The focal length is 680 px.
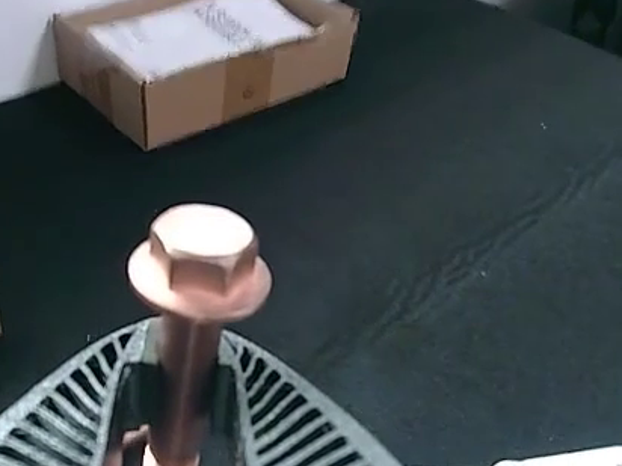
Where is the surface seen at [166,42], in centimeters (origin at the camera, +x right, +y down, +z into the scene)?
(-10.5, -13.8, 49.2)

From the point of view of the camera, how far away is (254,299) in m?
0.107

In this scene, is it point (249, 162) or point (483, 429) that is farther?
point (249, 162)

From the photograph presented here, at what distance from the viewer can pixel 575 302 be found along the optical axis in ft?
1.353

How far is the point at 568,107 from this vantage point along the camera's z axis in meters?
0.626

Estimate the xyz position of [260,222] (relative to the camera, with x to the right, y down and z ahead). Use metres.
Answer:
(-0.031, -0.007, 0.423)

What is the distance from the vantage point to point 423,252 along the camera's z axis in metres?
0.427

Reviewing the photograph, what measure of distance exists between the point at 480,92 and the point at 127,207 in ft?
1.166

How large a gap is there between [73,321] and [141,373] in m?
0.233

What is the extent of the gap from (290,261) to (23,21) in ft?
0.800

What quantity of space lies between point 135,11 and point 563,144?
1.156 ft

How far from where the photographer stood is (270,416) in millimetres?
104

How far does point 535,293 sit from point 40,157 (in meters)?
0.322

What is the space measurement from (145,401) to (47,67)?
1.364 feet

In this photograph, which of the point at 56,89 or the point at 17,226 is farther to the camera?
the point at 56,89

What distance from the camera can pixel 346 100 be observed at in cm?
57.4

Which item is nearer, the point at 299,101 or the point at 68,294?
the point at 68,294

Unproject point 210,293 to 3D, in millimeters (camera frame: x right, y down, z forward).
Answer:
(-16, 9, 104)

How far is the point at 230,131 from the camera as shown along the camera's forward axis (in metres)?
0.504

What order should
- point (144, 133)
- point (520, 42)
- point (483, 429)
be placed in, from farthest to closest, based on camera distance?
1. point (520, 42)
2. point (144, 133)
3. point (483, 429)

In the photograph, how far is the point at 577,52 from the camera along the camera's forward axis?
2.443 ft

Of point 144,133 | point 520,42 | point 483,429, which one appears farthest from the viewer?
point 520,42

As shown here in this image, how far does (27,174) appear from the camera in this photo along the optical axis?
0.421 meters
